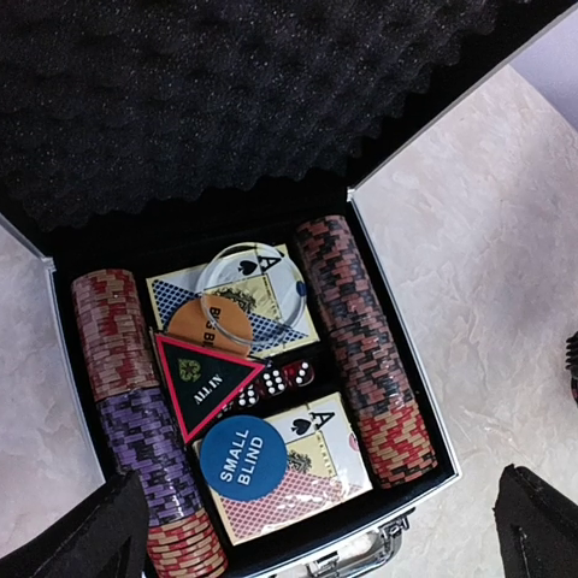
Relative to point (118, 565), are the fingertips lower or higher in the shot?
higher

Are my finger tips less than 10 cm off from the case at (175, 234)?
no

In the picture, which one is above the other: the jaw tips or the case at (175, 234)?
the case at (175, 234)

